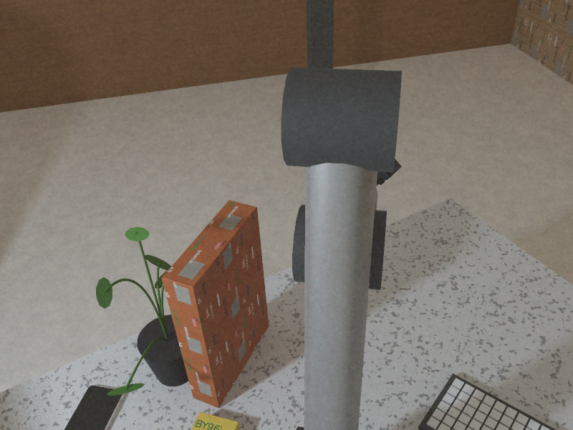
How much distance separates the camera from the box at (219,301) (metres)? Reply in plain English.
Answer: The box at (219,301) lies at roughly 0.86m from the camera.
How much distance separates the camera from pixel (27,59) (metres)? Reply in plain English.
Answer: Pixel (27,59) lies at roughly 3.34m from the camera.
How much distance separates the camera from pixel (493,398) (metres)? Reply in plain English.
Answer: Pixel (493,398) lies at roughly 0.94m from the camera.
